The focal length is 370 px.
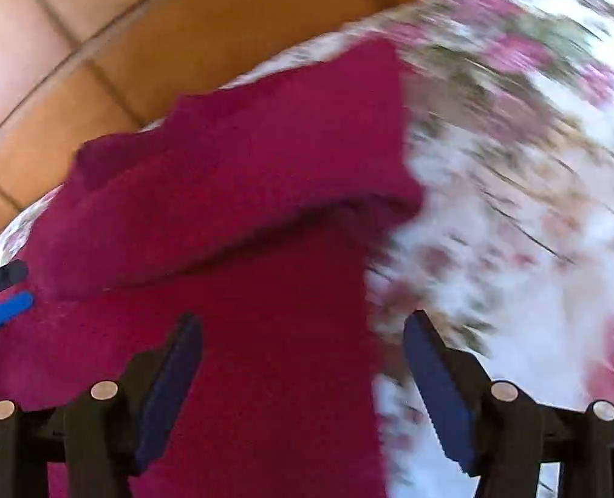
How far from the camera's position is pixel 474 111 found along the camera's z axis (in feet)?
0.709

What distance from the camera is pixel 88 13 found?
1.174ft

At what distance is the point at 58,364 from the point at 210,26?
41.9cm

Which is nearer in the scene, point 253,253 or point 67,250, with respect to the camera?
point 253,253

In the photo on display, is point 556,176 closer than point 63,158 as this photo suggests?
Yes

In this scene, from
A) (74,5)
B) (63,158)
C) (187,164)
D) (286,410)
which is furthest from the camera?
(63,158)

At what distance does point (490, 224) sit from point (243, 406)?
0.478 ft

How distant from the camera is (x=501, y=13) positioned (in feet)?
0.853

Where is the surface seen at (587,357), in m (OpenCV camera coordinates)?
(0.110, 0.044, 0.112)

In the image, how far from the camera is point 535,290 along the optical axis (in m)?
0.138

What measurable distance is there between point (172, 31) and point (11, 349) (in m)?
0.426

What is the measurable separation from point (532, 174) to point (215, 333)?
0.627ft

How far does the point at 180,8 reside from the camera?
0.381 meters

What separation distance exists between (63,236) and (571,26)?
480 millimetres

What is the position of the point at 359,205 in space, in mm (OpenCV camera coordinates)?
(29, -24, 206)

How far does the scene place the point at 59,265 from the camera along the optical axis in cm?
27.4

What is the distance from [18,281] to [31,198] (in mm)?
470

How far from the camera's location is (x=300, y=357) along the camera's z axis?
0.552ft

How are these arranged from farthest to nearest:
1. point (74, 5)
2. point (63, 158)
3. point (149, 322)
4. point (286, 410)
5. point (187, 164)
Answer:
point (63, 158)
point (74, 5)
point (187, 164)
point (149, 322)
point (286, 410)

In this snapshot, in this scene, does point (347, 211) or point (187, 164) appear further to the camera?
point (187, 164)

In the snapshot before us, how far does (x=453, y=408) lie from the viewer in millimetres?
76

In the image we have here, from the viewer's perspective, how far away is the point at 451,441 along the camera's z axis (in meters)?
0.074

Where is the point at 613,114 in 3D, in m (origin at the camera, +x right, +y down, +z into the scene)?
(0.191, -0.080, 0.163)
